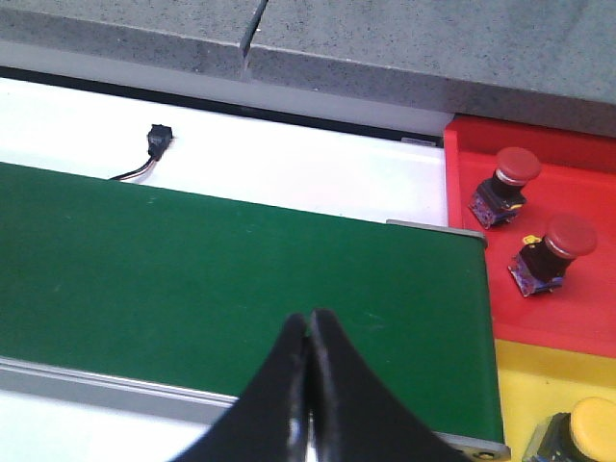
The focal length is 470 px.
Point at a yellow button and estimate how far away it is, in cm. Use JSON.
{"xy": [593, 414], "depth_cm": 28.5}
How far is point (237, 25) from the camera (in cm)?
47.8
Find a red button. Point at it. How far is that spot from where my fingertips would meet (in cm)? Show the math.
Where the fingertips would meet: pixel (317, 349), depth ≈ 11.7 cm
Red button: pixel (521, 166), depth ≈ 40.7 cm
Forward = object depth − fingertip depth = 40.7 − 11.7 = 29.0 cm
Right of the fingertips ≈ 18.1 cm
Down from the fingertips ≈ -7.8 cm
Distance = √(forward² + right² + down²) = √(29.0² + 18.1² + (-7.8)²) = 35.1 cm
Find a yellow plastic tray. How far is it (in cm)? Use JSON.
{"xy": [542, 380], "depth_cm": 37.1}
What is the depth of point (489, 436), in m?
0.279
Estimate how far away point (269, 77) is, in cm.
48.2
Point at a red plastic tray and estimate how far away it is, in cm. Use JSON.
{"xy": [572, 318], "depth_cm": 40.6}
